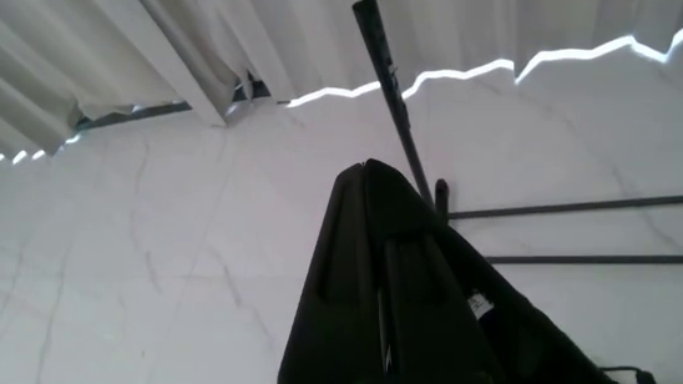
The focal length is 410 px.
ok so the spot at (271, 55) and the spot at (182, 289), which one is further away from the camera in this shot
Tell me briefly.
The farther one is the spot at (271, 55).
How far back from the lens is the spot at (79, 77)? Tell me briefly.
190 cm or so.
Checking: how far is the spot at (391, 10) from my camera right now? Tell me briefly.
Roughly 138 cm from the viewpoint.
